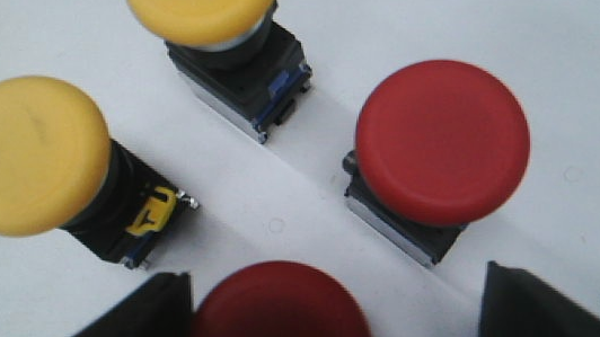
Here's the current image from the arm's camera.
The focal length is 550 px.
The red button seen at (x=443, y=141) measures 0.038 m across.
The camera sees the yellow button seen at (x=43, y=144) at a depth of 0.126 m.
